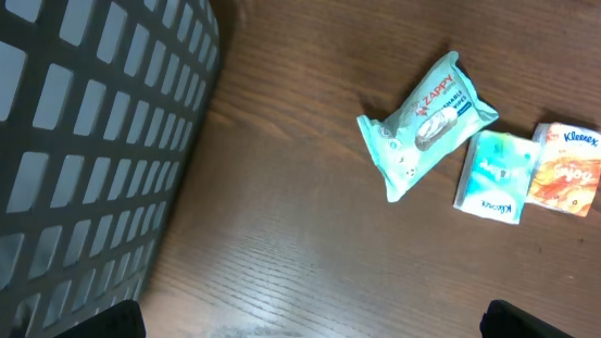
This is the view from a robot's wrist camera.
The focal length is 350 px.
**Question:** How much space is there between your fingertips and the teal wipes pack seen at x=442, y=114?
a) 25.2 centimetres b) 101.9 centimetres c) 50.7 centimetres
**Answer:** a

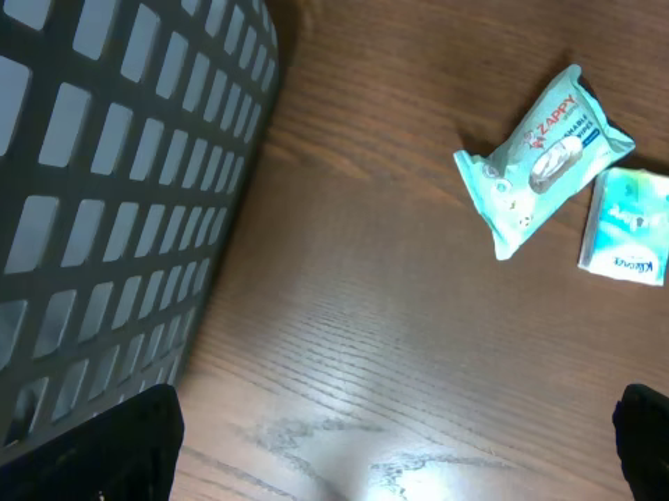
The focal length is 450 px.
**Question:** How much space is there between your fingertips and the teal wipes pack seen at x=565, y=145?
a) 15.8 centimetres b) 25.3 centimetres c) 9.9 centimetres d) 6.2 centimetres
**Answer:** b

